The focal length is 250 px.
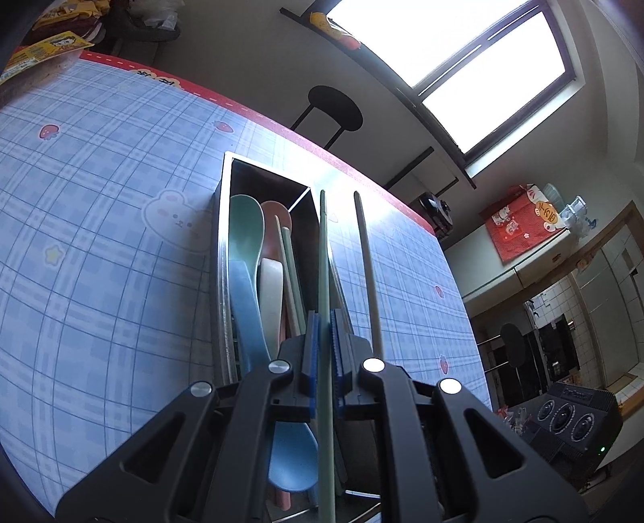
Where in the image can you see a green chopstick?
[323,258]

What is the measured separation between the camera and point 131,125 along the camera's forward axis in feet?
0.562

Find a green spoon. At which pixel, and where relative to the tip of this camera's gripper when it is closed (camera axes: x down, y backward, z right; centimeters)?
(246, 225), offset (-5.9, -5.2, -5.8)

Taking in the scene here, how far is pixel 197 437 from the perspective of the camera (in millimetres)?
46

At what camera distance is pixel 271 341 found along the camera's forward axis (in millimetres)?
137

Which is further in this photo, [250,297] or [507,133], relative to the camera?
[507,133]

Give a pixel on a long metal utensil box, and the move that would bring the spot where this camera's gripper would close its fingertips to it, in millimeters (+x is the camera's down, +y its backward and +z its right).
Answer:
(220, 258), offset (-35, -4, -58)

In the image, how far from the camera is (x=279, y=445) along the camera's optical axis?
0.343ft

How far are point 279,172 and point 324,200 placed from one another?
0.057 m

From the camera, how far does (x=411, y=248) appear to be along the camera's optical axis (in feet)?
1.456

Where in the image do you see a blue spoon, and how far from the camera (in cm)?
(248, 310), 13.0 cm

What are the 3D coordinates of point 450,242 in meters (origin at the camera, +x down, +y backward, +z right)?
(-0.130, -1.844, 1.052)

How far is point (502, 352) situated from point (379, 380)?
353.8 centimetres

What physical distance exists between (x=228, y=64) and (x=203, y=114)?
0.809 m

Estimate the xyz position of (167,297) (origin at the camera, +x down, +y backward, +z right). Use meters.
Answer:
(0.026, -0.136, -0.100)

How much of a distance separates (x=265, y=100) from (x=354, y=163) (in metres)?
0.590

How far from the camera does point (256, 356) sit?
12.1 cm

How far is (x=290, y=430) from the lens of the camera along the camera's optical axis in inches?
4.44

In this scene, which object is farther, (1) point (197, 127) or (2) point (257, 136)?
(2) point (257, 136)

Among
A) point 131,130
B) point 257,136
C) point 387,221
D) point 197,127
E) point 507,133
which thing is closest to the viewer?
point 131,130

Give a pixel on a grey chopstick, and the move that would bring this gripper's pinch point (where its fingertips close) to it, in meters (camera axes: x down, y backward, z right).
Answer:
[367, 266], offset (-0.030, -0.030, 0.030)

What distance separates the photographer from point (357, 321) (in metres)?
0.243
